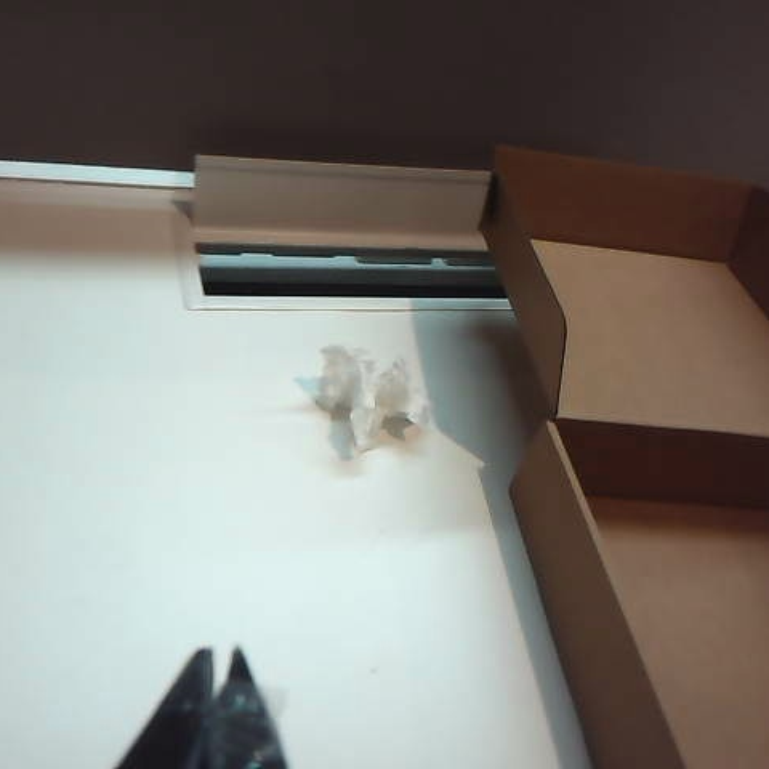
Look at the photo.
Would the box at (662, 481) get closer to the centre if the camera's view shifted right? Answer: yes
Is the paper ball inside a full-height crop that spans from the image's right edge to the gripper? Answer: yes
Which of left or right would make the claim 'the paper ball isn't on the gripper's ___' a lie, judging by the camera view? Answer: right
